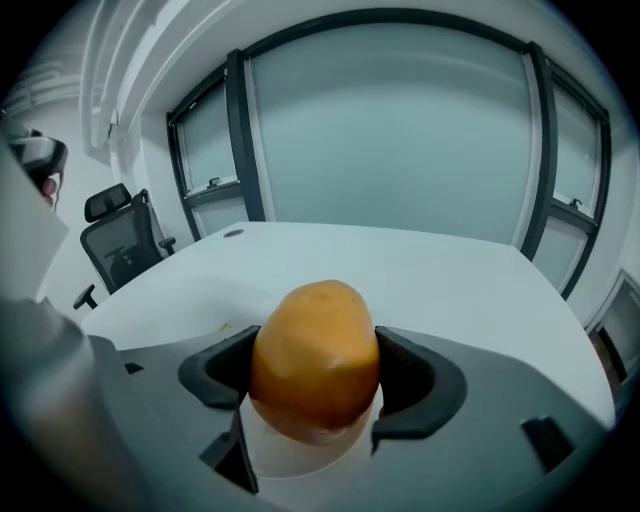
Query: Distance from camera: which is greater, the spot at (239, 259) or the spot at (445, 286)?
Result: The spot at (239, 259), I'd say.
Query: I need to know if the spot at (415, 253) is closer than 15 cm to the camera. True or false?
Result: False
Query: Is the spot at (256, 237) nearer than 20 cm to the camera or not? True or false?
Result: False
Query: Work out which of the spot at (216, 191) and the spot at (363, 119) is closer to the camera.
Result: The spot at (363, 119) is nearer.
